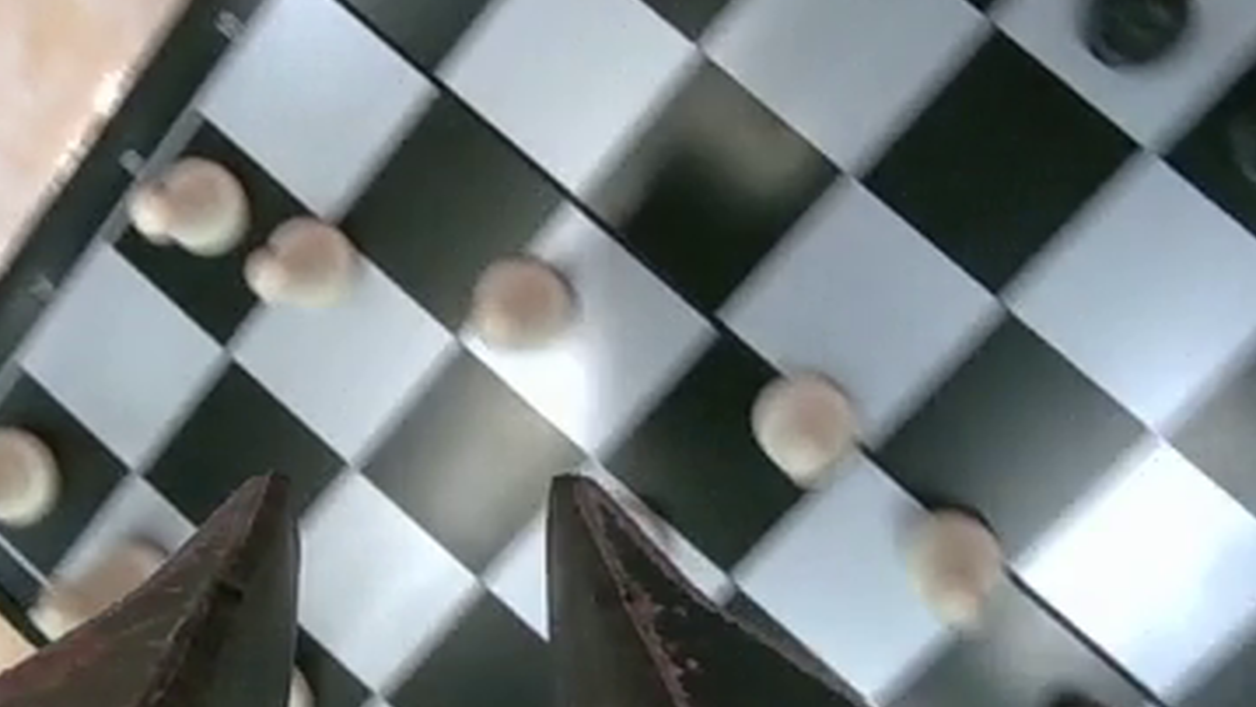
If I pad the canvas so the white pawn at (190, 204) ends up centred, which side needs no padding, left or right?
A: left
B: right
B
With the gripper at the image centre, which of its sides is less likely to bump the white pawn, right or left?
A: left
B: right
B
